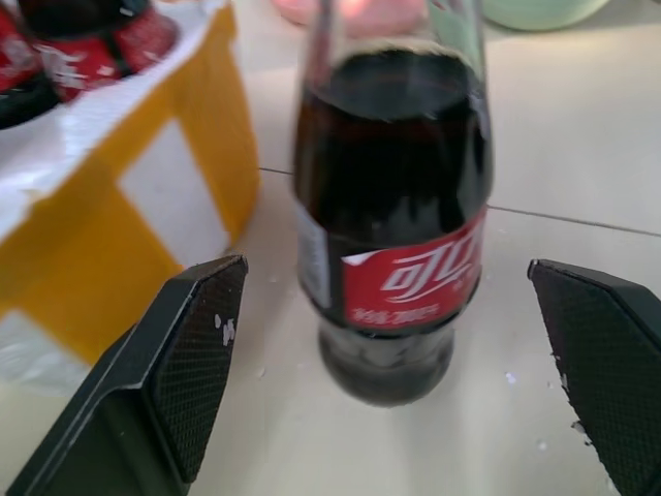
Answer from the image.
Prompt: Estimate the camera's range to the bottle near (391, 237). No need to be exact. Tell me briefly.
Response: It's 10 cm away.

Prompt: Estimate the camera's range to the surface at (347, 380). No need to be exact. Tell me briefly.
Response: It's 16 cm away.

Prompt: Estimate the camera's range to the surface at (25, 187). No need to be exact. Tell me briefly.
Response: It's 11 cm away.

Prompt: Estimate the camera's range to the surface at (200, 354). No need to be exact. Tell me briefly.
Response: It's 7 cm away.

Prompt: Estimate the camera's range to the surface at (87, 183). No need to be exact. Tell me briefly.
Response: It's 12 cm away.

